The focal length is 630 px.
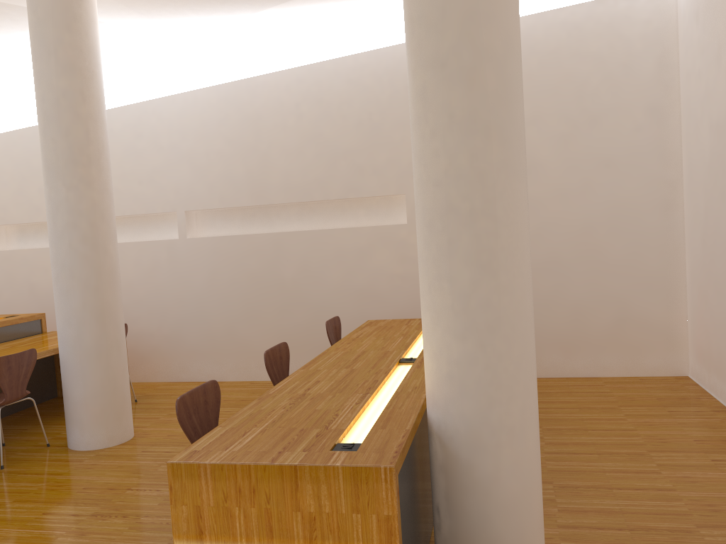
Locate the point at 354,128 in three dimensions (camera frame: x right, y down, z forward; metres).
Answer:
(-0.08, -1.27, 5.55)

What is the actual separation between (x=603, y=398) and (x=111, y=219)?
12.2 ft

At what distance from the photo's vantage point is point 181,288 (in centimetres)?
602

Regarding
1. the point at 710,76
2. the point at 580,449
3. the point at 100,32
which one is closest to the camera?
the point at 580,449

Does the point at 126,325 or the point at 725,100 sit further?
the point at 126,325

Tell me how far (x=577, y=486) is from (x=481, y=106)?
6.55ft

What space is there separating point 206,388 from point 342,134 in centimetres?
330

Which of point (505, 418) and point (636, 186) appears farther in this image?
point (636, 186)

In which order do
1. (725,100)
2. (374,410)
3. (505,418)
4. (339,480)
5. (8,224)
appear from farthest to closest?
(8,224) > (725,100) > (374,410) > (505,418) > (339,480)

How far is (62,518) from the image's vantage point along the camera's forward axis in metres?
3.13

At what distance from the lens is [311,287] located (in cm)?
574

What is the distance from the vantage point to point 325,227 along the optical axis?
19.3ft

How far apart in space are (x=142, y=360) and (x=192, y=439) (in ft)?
12.6

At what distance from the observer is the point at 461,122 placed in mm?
2191

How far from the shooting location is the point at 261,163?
5.76 metres

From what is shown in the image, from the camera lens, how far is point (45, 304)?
636cm

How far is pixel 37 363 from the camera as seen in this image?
5.57m

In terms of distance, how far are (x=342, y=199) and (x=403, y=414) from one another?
11.5 ft

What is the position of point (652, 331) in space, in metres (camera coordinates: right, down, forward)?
(2.36, 0.48, 5.13)

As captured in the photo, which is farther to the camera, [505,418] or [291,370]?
[291,370]

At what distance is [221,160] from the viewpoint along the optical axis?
19.2 ft

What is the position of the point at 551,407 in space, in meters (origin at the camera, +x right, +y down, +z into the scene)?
(1.34, 0.97, 4.47)

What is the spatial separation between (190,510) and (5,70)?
19.8 feet
